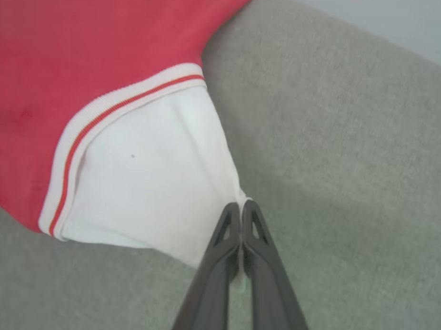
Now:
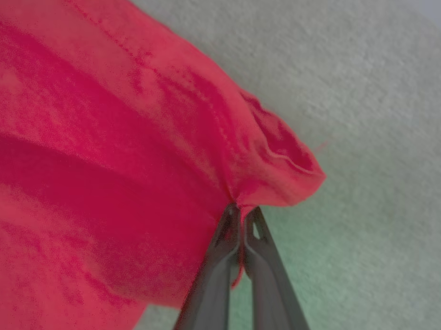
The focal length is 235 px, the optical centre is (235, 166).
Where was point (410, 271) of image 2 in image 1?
[373, 151]
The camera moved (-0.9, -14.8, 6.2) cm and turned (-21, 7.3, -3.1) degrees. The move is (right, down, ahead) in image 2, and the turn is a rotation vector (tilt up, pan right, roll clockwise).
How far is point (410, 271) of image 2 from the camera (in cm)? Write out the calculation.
Match in image 1: (373, 151)
Lens distortion: too large to triangulate
Estimated depth ~ 14.0 cm
